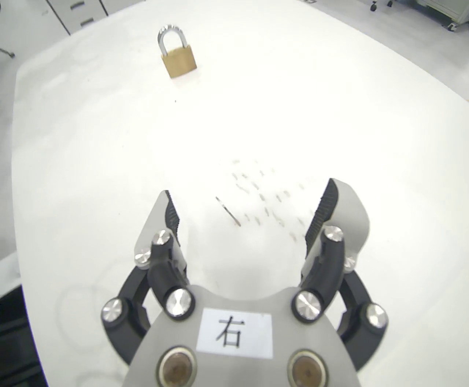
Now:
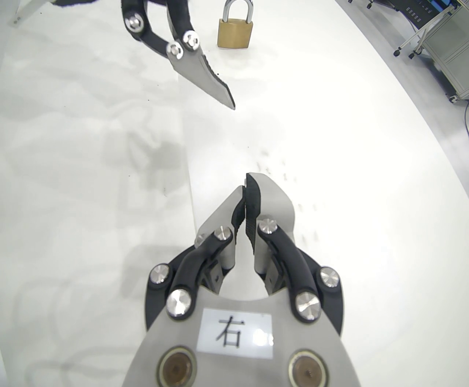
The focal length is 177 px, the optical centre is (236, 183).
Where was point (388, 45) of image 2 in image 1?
[361, 4]
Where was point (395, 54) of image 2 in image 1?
[372, 9]
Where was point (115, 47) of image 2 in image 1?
[87, 116]
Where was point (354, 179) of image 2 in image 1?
[340, 147]
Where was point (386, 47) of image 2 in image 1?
[359, 6]
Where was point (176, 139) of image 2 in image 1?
[149, 173]
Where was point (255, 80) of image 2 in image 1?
[210, 92]
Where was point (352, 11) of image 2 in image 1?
out of view
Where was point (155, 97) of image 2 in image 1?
[125, 143]
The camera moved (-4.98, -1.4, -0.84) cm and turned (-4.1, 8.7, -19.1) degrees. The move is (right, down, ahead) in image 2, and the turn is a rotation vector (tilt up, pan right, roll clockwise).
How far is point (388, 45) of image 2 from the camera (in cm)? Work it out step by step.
In image 1: (361, 4)
Lens distortion: too large to triangulate
Estimated depth ≈ 200.2 cm
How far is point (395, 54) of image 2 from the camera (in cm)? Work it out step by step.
In image 1: (372, 9)
Lens distortion: too large to triangulate
Estimated depth ≈ 192.5 cm
